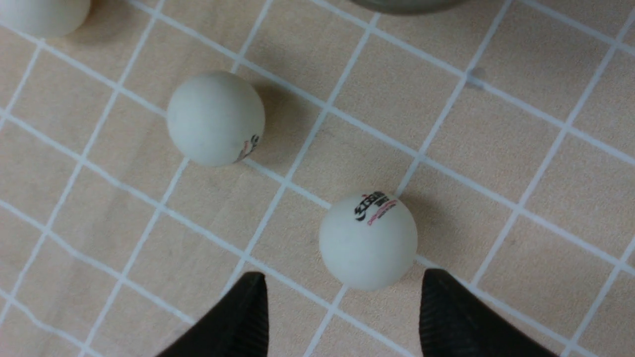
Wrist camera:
1. what depth is the surface at (418, 158) at
A rough figure will do. Reply in plain English.
Maybe 20 cm.
2. The surface at (486, 250) from the surface at (279, 255), distance? A rough figure will do. Reply in plain English.
Close to 9 cm.
3. Range to the surface at (486, 250)? A rough figure will do. Reply in plain English.
Maybe 20 cm.
4. Tell me how far into the scene the surface at (279, 255) sits, measured from the camera. A rough figure will do. Reply in plain English.
It's roughly 21 cm from the lens.
5. Any idea how far the surface at (418, 158) is from the surface at (68, 341)? A rough figure will do. Reply in plain English.
About 19 cm apart.
